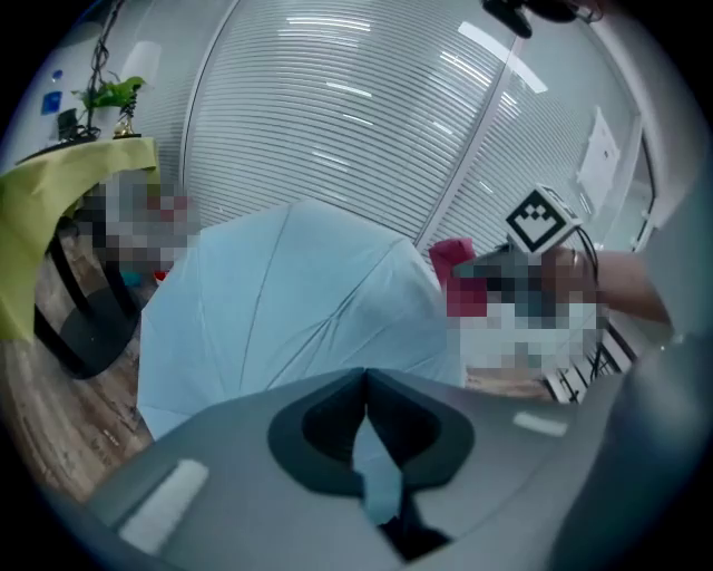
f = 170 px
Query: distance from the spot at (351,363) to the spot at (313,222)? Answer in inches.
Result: Straight line: 10.4 in.
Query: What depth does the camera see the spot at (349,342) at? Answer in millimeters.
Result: Around 239 mm.
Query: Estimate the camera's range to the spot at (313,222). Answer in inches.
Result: I'd estimate 12.4 in.
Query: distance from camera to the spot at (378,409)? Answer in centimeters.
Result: Depth: 8.6 cm.
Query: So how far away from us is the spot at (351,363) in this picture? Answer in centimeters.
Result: About 22.7 cm.
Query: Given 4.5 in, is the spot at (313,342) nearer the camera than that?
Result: No.
